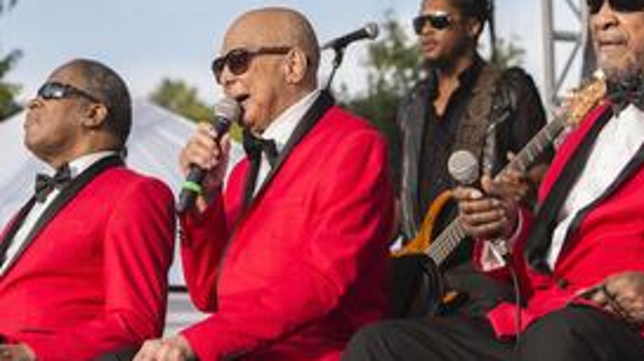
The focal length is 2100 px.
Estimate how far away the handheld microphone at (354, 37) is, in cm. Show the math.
Edge pixels: (323, 49), (378, 24)
Real size parallel to the image plane ≈ 14.3 cm
Apparent size = √((378 - 323)² + (49 - 24)²) = 60 px
Depth = focal length · real size / apparent size = 2100 · 14.3 / 60 = 500.5 cm
